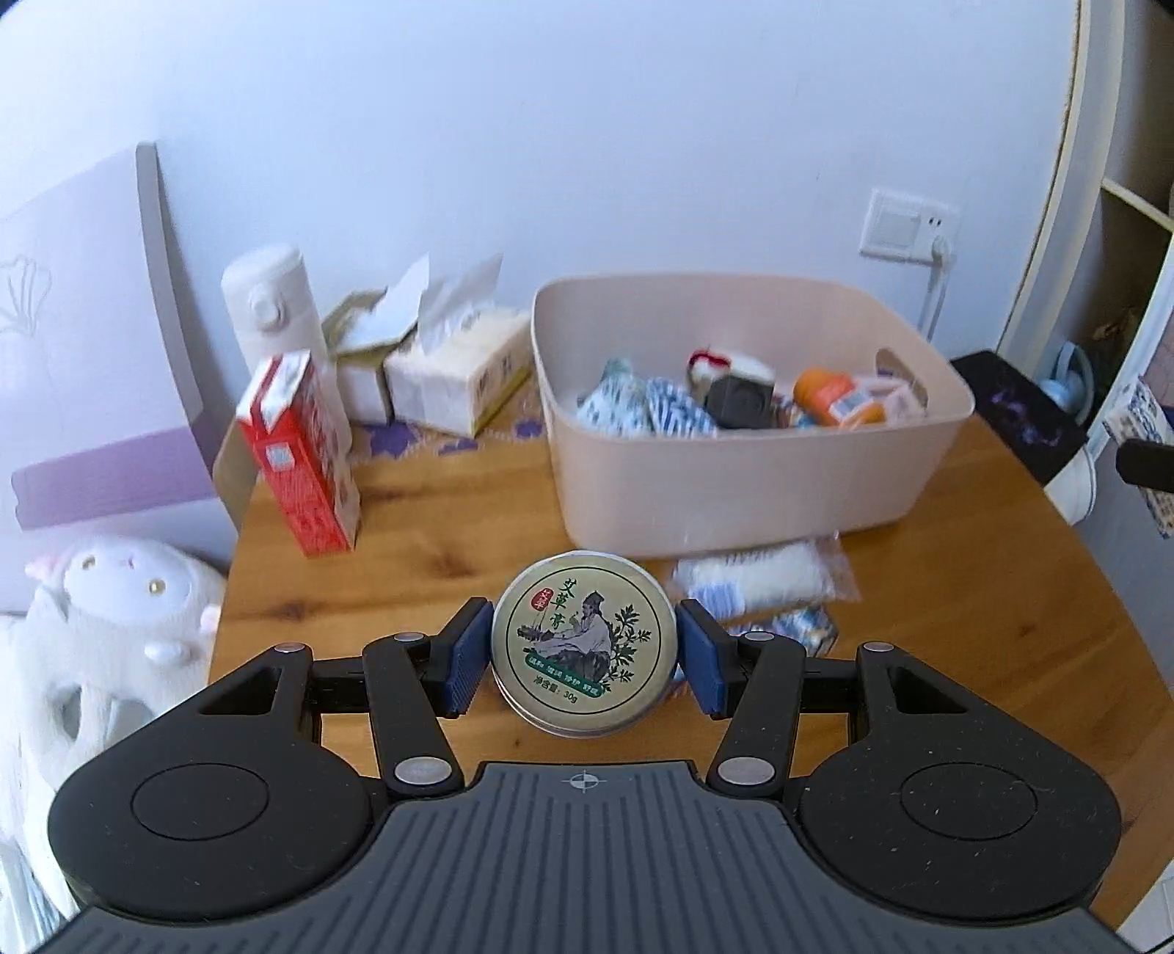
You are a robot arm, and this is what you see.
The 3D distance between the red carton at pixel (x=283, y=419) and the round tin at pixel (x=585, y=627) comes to 21.8 centimetres.
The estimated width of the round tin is 4.3 centimetres.
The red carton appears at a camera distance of 25.3 centimetres.
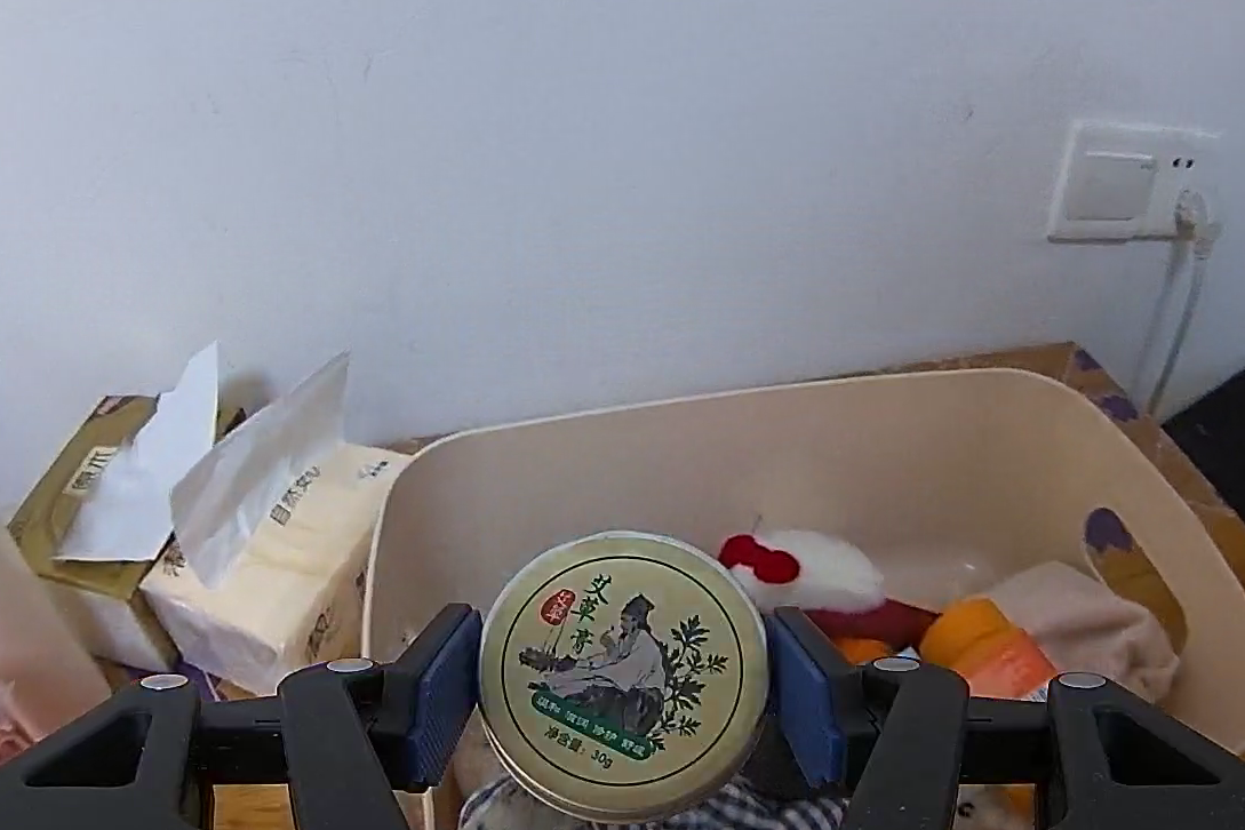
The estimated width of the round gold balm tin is 4.4 centimetres.
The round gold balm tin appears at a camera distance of 12.7 centimetres.
